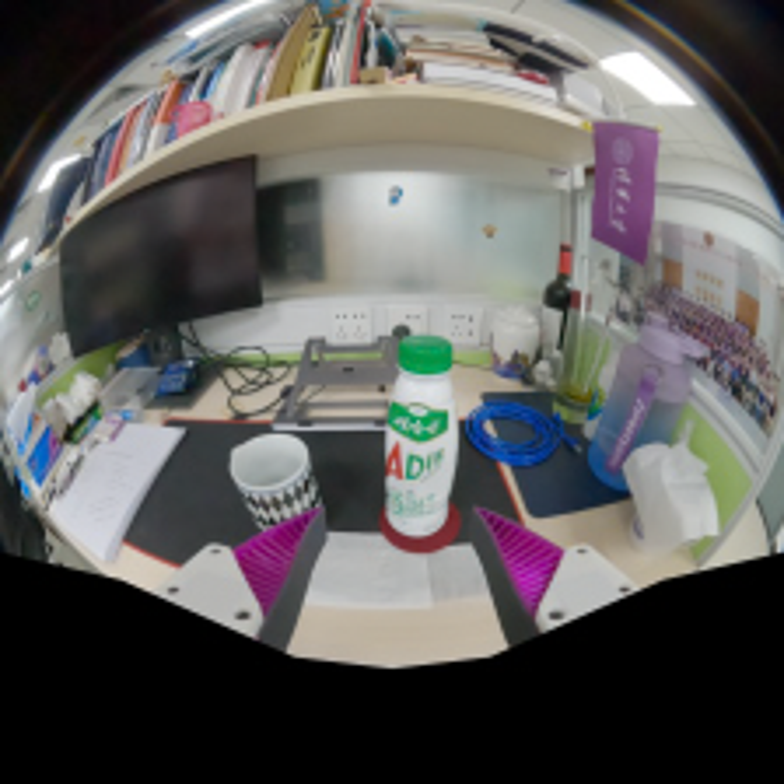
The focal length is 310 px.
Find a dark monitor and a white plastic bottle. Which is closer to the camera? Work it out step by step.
Dark monitor: at (180, 250), depth: about 44.6 cm
White plastic bottle: at (421, 425), depth: about 22.7 cm
Compare the depths: 22.7 < 44.6
Answer: white plastic bottle
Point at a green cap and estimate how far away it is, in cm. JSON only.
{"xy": [421, 355], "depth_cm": 21.7}
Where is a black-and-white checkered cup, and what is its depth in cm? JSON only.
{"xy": [274, 474], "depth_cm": 30.8}
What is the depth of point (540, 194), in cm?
51.1
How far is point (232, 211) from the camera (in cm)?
45.2
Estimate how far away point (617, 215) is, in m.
0.263
